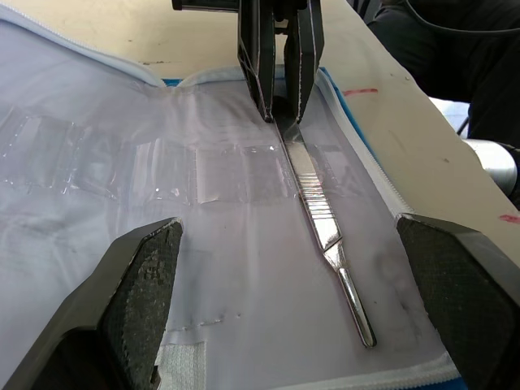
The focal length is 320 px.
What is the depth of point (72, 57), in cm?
15.3
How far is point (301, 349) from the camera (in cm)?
8.0
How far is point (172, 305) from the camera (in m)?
0.085
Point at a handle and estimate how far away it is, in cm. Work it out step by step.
Position in the image: (363, 327)
Endpoints: (340, 268), (371, 347)
Apparent size = √((371 − 340)² + (347 − 268)²) = 85 px
True size ≈ 2.2 cm
Distance = focal length × true size ÷ apparent size = 320 × 2.2 ÷ 85 = 8.3 cm
